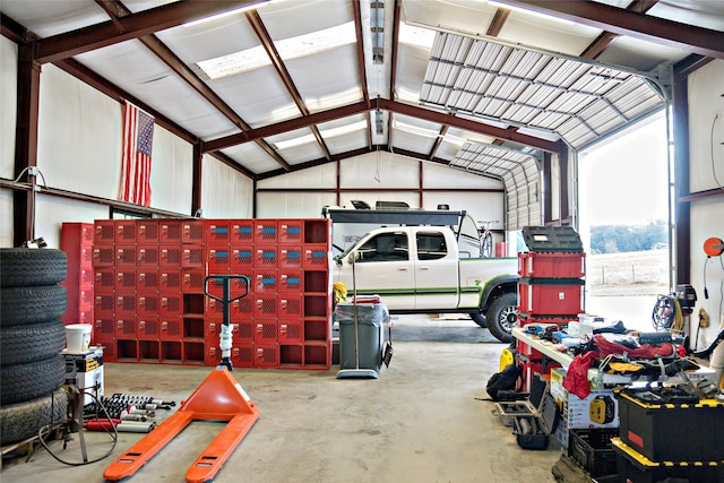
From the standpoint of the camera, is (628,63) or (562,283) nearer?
(562,283)

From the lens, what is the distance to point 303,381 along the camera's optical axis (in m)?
5.53

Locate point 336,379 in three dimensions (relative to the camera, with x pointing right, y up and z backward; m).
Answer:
(-0.32, -1.73, -5.61)

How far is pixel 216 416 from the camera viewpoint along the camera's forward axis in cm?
408

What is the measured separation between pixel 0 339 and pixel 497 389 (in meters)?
4.30

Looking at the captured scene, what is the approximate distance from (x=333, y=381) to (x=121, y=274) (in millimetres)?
3504

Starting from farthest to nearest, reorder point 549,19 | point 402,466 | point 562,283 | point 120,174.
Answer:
1. point 120,174
2. point 549,19
3. point 562,283
4. point 402,466

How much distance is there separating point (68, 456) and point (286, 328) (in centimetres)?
309

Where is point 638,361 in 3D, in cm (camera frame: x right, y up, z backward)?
(180, -78, -291)

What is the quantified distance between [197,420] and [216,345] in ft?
7.16

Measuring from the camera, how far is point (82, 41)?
6137 millimetres

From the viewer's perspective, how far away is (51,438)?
142 inches

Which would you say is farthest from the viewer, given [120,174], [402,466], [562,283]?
[120,174]

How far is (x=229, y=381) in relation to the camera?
416 centimetres

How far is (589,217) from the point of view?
943 cm

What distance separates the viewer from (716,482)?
91.2 inches

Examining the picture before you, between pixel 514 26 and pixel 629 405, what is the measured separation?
18.6 feet

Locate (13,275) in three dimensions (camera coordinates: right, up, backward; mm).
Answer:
(-2537, -247, -3252)

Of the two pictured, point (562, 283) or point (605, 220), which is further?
point (605, 220)

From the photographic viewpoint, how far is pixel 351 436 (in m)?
3.79

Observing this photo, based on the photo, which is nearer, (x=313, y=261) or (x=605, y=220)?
(x=313, y=261)

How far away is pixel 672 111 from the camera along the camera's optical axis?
6.20 metres

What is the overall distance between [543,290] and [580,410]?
1.79 meters
